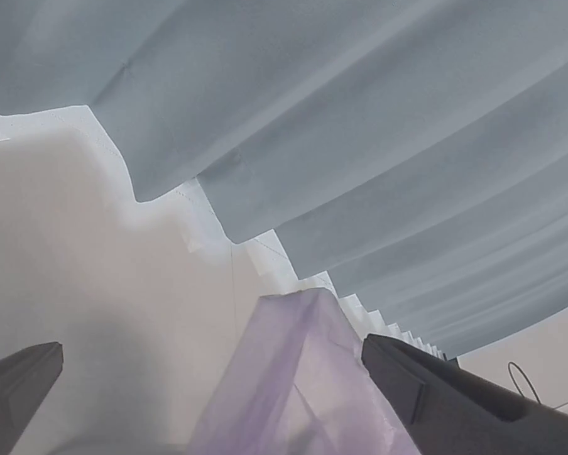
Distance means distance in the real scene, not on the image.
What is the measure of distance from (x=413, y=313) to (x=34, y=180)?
3.726ft

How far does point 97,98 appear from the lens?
0.35 m

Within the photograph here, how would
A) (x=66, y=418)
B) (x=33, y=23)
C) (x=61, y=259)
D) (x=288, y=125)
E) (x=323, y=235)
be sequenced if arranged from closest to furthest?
(x=33, y=23)
(x=66, y=418)
(x=61, y=259)
(x=288, y=125)
(x=323, y=235)

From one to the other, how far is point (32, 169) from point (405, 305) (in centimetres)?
105.2

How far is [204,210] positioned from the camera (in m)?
0.54

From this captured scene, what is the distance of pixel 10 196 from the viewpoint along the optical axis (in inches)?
9.88

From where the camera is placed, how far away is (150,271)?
1.271ft

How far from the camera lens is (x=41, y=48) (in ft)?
0.66

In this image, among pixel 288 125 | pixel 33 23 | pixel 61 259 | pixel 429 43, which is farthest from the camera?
pixel 288 125

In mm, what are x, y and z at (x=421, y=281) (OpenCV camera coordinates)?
(378, 150, 892)

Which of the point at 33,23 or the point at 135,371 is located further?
the point at 135,371

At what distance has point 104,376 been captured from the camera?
28.0 centimetres

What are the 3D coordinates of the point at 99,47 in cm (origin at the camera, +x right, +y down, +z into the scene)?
(-18.2, -18.3, 26.1)

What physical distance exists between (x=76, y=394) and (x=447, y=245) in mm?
726

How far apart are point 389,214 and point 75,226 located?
1.606ft

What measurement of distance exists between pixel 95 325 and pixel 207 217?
28.2cm

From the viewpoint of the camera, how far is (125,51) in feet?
0.98

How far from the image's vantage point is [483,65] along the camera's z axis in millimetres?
337

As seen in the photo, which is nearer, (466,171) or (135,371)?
(135,371)

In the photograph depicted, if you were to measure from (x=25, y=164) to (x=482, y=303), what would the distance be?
1.42m

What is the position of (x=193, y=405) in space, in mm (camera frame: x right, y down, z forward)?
(-99, 218, 362)

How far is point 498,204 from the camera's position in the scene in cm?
65.0

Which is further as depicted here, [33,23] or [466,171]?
[466,171]
